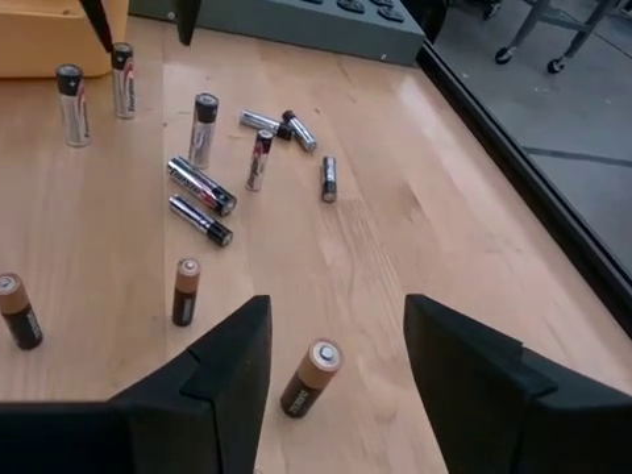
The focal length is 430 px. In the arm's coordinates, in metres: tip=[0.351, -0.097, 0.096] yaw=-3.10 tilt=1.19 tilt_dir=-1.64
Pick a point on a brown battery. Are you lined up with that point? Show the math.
Brown battery: at (319, 366)
Where the gripper would land, going straight down: (260, 456)
Error right in the image ≈ 0.012 m
Error up in the image ≈ 0.018 m
Image right, in the arm's axes = (cos(yaw), sin(yaw)) = (cos(-3.10), sin(-3.10)) = (-0.999, -0.042)
Image up, in the arm's axes = (-sin(yaw), cos(yaw)) = (0.042, -0.999)
Move = error right · image right + error up · image up = 0.012 · (-0.999, -0.042) + 0.018 · (0.042, -0.999) = (-0.011, -0.018) m
Target = tip + move = (0.351, -0.097) + (-0.011, -0.018) = (0.340, -0.115) m
Distance to move = √((-0.011)² + (-0.018)²) = 0.021 m
Lined up (within 0.02 m)? 0.021 ≥ 0.02, so no
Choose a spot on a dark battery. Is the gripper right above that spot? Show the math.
Dark battery: at (191, 178)
Where the gripper would land, going straight down: (260, 456)
Error right in the image ≈ -0.057 m
Error up in the image ≈ 0.151 m
Image right, in the arm's axes = (cos(yaw), sin(yaw)) = (cos(-3.10), sin(-3.10)) = (-0.999, -0.042)
Image up, in the arm's axes = (-sin(yaw), cos(yaw)) = (0.042, -0.999)
Move = error right · image right + error up · image up = -0.057 · (-0.999, -0.042) + 0.151 · (0.042, -0.999) = (0.063, -0.148) m
Target = tip + move = (0.351, -0.097) + (0.063, -0.148) = (0.414, -0.245) m
Distance to move = √(0.063² + (-0.148)²) = 0.161 m
Lined up (within 0.02 m)? 0.161 ≥ 0.02, so no
